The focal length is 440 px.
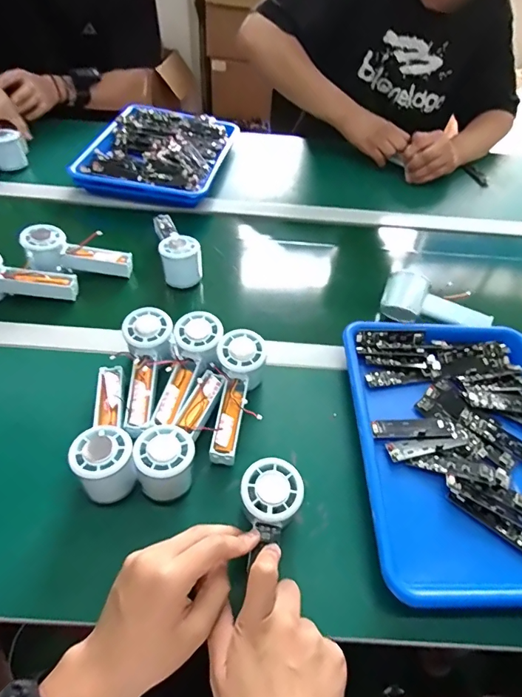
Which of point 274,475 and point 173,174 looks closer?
point 274,475

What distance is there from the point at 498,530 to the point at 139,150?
0.88 metres

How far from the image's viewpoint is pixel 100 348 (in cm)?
58.5

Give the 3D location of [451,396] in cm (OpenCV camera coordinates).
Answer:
(23.4, 5.9, 54.1)

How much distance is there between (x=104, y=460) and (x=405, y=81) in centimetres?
102.5

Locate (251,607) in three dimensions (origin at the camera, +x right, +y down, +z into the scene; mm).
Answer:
(-7, 201, 341)

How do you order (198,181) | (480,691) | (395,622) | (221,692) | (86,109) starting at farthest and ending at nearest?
(86,109), (480,691), (198,181), (395,622), (221,692)

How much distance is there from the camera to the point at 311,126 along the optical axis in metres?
1.03

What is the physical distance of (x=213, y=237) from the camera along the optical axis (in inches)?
33.26

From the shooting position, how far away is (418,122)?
3.452 feet

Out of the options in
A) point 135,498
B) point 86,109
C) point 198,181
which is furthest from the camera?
point 86,109

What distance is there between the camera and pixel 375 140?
2.988ft

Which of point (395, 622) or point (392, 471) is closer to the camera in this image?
point (395, 622)

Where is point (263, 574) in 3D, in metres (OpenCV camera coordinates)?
(0.002, 0.177, 0.344)

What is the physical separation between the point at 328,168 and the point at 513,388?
29.16 inches

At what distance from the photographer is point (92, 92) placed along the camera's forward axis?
1.07m

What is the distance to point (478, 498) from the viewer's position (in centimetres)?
45.5

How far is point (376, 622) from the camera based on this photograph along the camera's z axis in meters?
0.40

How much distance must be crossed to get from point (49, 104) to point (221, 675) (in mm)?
1108

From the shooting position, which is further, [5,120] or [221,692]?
[5,120]

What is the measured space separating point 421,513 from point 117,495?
31.7 cm

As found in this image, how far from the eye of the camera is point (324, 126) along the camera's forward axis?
101.5 cm

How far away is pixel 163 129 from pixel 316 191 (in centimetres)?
41.7
